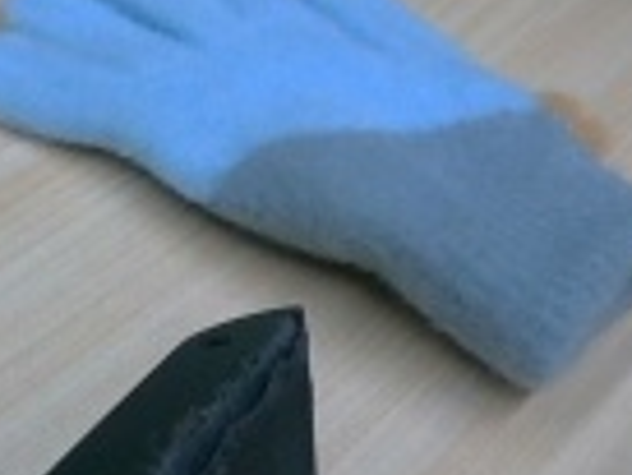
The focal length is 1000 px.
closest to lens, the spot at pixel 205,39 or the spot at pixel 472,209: spot at pixel 472,209
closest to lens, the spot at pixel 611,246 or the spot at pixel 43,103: spot at pixel 611,246
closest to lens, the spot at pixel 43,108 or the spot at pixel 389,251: spot at pixel 389,251
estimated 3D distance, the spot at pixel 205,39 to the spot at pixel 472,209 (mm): 68
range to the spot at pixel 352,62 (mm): 206
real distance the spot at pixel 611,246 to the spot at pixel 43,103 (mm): 102
